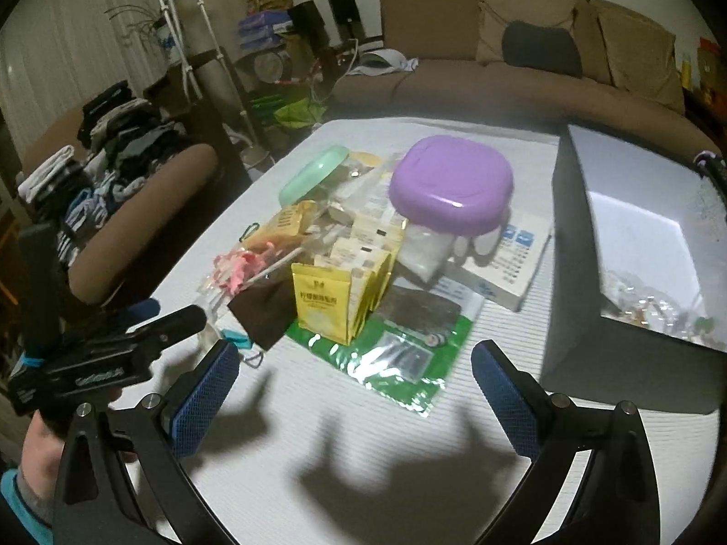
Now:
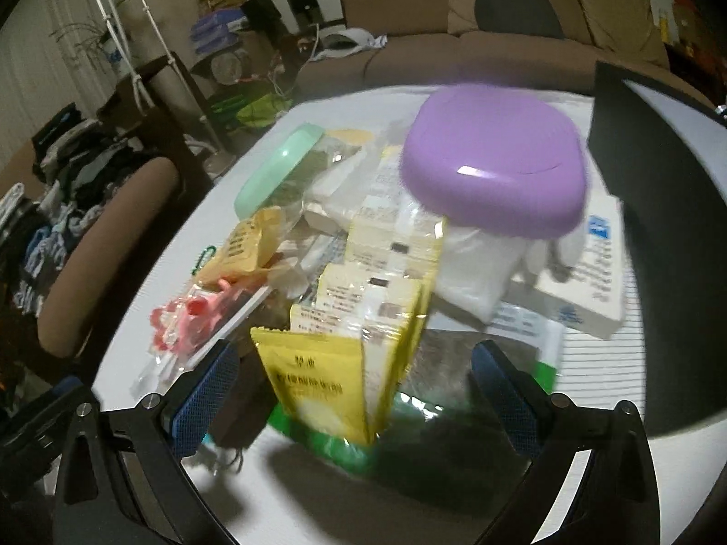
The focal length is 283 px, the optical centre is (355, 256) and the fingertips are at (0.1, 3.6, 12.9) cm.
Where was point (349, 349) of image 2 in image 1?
[344, 277]
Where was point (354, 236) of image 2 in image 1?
[356, 223]
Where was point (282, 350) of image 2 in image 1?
[307, 277]
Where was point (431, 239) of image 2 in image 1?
[399, 229]
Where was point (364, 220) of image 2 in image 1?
[364, 215]
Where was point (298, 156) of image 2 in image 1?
[329, 169]
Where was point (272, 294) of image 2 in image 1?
[302, 253]
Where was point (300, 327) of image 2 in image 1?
[319, 266]
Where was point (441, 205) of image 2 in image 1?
[405, 212]
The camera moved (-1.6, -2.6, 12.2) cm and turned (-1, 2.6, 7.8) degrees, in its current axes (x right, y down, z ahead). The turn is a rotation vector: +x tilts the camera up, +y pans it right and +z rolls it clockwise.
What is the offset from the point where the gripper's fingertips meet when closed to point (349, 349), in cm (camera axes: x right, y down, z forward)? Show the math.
Same point in image 1: (344, 277)
Lens distortion: small
Without the rotation = (344, 277) rotated by (1, -2.6, -7.8) degrees = (334, 274)
Disparity in y = 274 - 349 = -75 px
Pixels from centre = 274 - 256 = 18 px
Depth = (focal length * move down - pixels from centre * move ahead) / disparity = (283 * (-2.6) - 18 * 12.2) / (-75) = (-735.8 - 219.6) / (-75) = -955.4 / (-75) = 12.7 cm
Right of the camera = (x - centre x) * depth / focal length = (349 - 355) * 12.7 / 283 = -0.3 cm
Down from the camera = (y - centre y) * depth / focal length = (349 - 256) * 12.7 / 283 = 4.2 cm
From the fingertips = (right, down, depth) - fingertips = (-0.3, 4.2, 12.7) - (0.1, 3.6, 12.9) = (-0.4, 0.6, -0.2) cm
Would closing now pinch that exact spot? yes
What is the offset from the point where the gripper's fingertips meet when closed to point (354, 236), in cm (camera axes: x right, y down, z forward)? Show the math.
Same point in image 1: (356, 223)
Lens distortion: small
Without the rotation = (356, 223) rotated by (1, -2.6, -7.8) degrees = (338, 219)
Disparity in y = 219 - 236 = -17 px
Pixels from centre = 219 - 256 = -37 px
Depth = (focal length * move down - pixels from centre * move ahead) / disparity = (283 * (-2.6) - (-37) * 12.2) / (-17) = (-735.8 - (-451.4)) / (-17) = -284.4 / (-17) = 16.7 cm
Right of the camera = (x - centre x) * depth / focal length = (354 - 355) * 16.7 / 283 = -0.1 cm
Down from the camera = (y - centre y) * depth / focal length = (236 - 256) * 16.7 / 283 = -1.2 cm
From the fingertips = (right, down, depth) - fingertips = (-0.1, -1.2, 16.7) - (0.1, 3.6, 12.9) = (-0.2, -4.8, 3.8) cm
Would closing now pinch that exact spot? no
